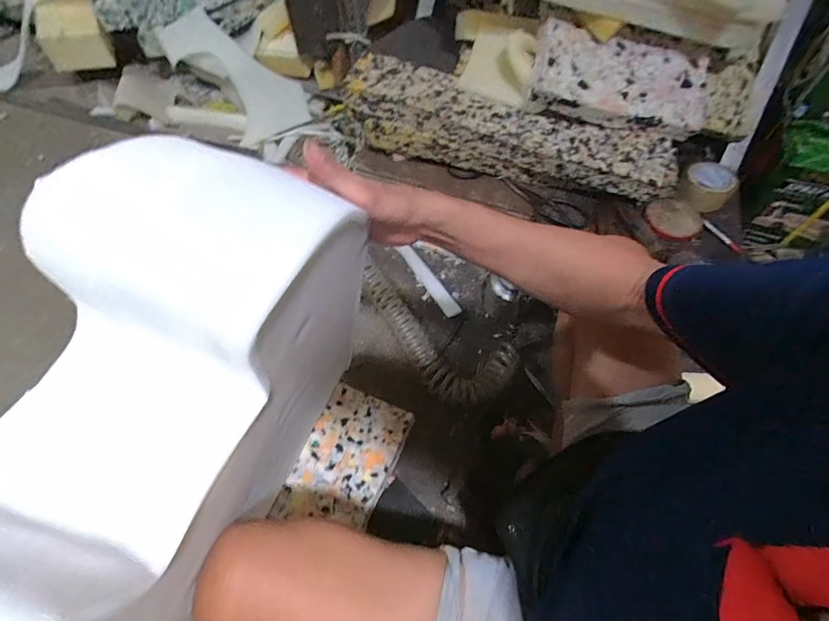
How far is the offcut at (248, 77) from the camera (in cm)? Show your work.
Opposite edges: (182, 16), (284, 130)
Actual size ≈ 43.3 cm
Apparent size = √((284 - 182)² + (130 - 16)²) = 153 px
Focal length ≈ 400 px
Depth = focal length × actual size / apparent size = 400 × 43.3 / 153 = 113.2 cm
